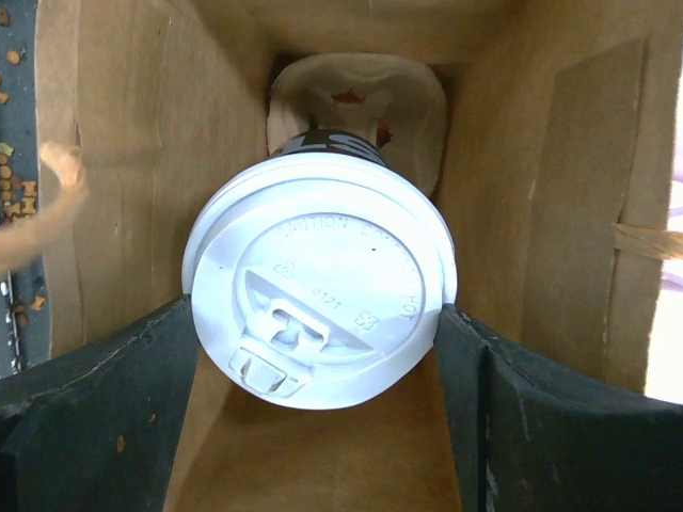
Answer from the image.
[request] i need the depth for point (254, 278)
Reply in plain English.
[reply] Maybe 13.8 centimetres.
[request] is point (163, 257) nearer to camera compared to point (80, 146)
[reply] no
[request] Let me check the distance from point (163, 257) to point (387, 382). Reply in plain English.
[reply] Around 8.3 centimetres.
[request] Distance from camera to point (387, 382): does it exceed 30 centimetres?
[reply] no
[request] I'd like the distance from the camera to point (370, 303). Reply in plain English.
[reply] About 13.9 centimetres.
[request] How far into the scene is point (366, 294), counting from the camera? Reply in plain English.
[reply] Its depth is about 13.8 centimetres.
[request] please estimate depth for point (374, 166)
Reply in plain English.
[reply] Depth: 12.8 centimetres.
